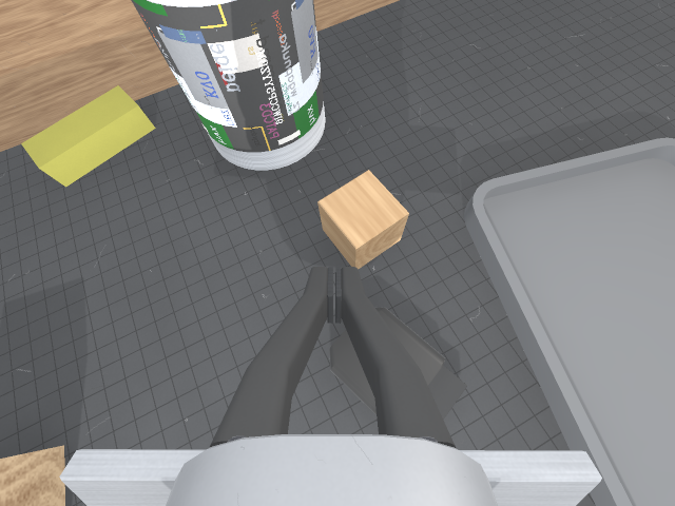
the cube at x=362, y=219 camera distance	133 millimetres.
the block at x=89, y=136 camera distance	171 millimetres.
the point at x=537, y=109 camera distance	187 millimetres.
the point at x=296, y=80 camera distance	139 millimetres.
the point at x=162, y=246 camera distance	163 millimetres.
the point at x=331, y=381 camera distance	135 millimetres.
